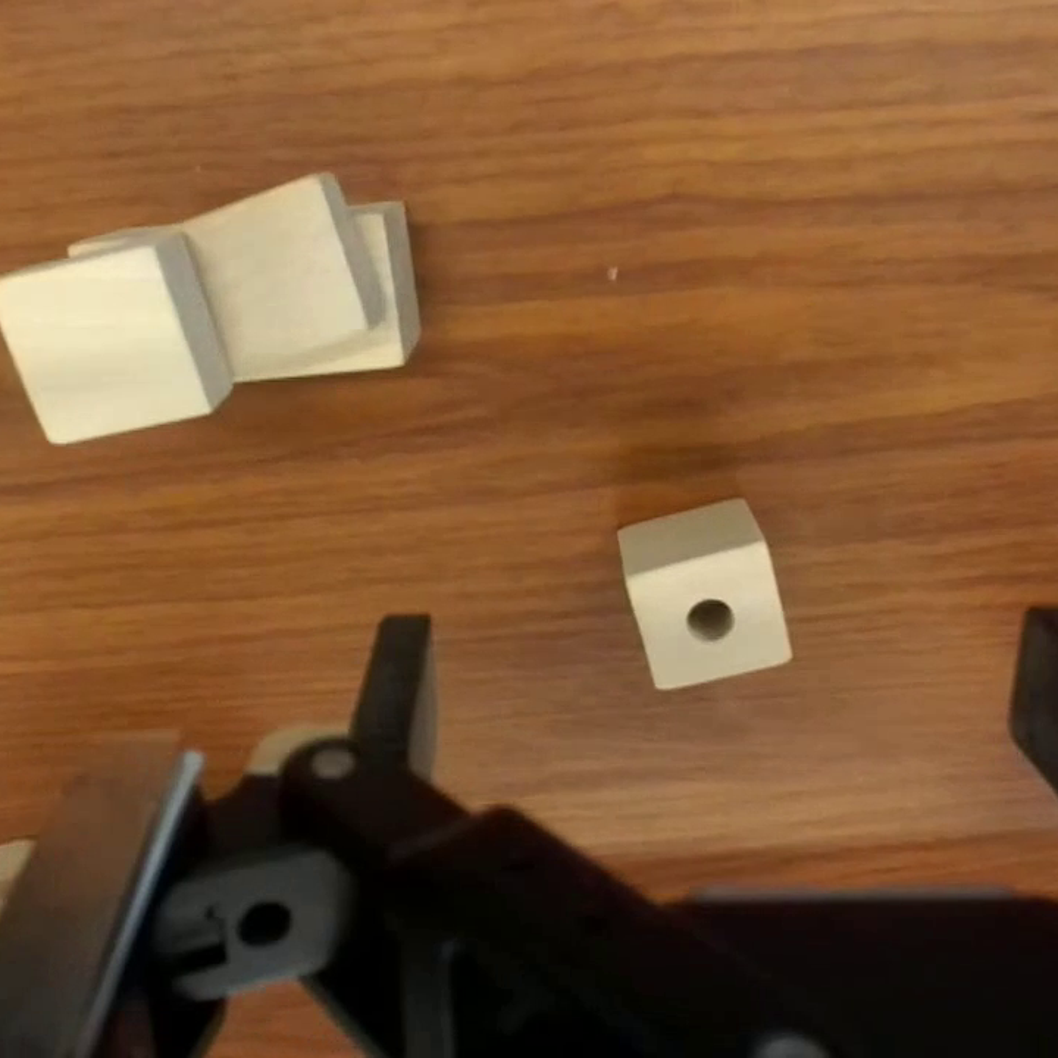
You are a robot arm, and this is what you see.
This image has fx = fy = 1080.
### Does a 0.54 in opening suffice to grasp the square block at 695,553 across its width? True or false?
False.

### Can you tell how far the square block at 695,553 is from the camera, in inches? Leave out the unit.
8.8

